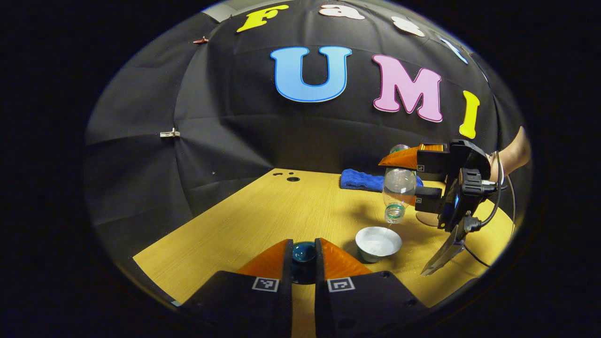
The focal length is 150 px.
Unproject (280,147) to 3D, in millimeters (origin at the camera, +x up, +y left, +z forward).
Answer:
(140, 95, 690)

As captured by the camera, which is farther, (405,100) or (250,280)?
(405,100)

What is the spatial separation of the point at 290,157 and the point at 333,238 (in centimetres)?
50.4

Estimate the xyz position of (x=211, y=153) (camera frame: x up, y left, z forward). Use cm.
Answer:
(11.5, 43.9, 64.5)

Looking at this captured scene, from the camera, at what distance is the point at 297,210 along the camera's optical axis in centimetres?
39.4

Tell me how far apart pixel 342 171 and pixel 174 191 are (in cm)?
79.6

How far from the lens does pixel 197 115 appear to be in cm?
54.9

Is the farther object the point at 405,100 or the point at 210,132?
the point at 210,132

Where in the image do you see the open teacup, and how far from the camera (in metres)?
(377, 242), 0.208 metres

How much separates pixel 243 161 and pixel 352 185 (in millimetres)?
528

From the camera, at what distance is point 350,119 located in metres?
0.548

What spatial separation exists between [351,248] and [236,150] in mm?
676

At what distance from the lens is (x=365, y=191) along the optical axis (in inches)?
20.40

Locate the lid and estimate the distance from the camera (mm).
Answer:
[304, 253], 118 mm

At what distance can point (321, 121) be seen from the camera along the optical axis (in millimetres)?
580

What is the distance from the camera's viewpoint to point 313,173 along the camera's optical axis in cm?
72.1

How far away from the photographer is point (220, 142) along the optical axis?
657 millimetres

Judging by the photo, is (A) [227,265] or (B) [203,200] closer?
(A) [227,265]

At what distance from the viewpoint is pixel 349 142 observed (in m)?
0.600
